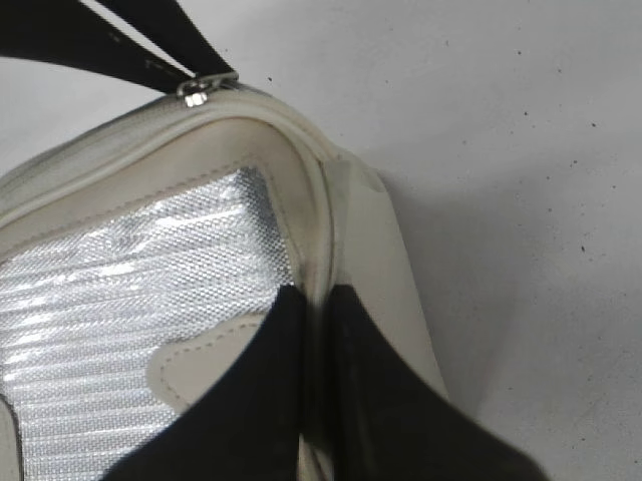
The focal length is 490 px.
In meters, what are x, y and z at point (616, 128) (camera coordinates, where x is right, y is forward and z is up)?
(0.132, 0.224, 0.042)

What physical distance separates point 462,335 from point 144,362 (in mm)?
148

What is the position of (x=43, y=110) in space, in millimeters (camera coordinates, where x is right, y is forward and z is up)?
(-177, 315, 71)

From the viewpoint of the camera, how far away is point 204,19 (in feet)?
0.936

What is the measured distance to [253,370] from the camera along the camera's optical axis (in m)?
0.081

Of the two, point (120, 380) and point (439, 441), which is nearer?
point (439, 441)

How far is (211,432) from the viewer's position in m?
0.064

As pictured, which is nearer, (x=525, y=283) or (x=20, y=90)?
(x=525, y=283)

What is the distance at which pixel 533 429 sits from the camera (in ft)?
0.748

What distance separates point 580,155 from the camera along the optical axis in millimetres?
227

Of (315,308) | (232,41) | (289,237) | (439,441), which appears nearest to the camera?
(439,441)

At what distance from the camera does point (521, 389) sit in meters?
0.230

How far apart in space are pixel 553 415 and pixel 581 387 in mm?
18

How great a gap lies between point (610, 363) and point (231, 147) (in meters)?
0.192

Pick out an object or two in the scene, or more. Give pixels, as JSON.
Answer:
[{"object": "slider", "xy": [204, 89]}]

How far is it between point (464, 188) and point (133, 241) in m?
0.156

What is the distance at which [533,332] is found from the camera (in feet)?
0.753

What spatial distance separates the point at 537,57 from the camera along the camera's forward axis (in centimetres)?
23.4
